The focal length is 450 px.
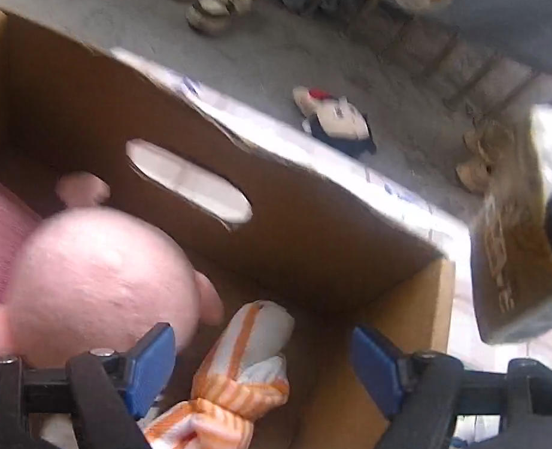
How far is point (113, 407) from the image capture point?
7.5cm

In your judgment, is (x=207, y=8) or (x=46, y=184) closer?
(x=46, y=184)

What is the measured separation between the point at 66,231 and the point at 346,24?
4.449 ft

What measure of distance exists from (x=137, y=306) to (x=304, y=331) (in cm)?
13.0

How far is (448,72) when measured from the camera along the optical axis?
4.541 ft

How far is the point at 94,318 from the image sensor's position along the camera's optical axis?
18.7cm

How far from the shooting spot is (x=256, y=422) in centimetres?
25.2

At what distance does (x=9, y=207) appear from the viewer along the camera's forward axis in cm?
21.5

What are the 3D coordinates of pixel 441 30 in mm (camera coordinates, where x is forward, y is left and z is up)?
(1267, -531, 619)

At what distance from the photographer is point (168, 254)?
22.0 cm

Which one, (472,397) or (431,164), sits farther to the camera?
(431,164)

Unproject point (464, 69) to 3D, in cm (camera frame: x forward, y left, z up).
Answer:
(135.8, -64.1, 52.3)

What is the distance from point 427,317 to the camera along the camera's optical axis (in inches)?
8.29

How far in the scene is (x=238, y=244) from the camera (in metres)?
0.27

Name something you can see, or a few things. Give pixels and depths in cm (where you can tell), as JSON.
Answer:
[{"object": "plush doll", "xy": [337, 119], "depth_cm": 98.7}, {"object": "cardboard box", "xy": [314, 239], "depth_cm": 25.1}, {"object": "orange-and-white striped towel", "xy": [245, 377], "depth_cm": 23.8}, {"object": "pack", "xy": [511, 233]}, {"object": "pink plush toy", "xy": [98, 281], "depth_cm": 19.1}]

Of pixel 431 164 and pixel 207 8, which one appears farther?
pixel 431 164

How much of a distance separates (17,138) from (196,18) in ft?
2.96

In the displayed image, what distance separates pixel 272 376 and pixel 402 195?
0.23m
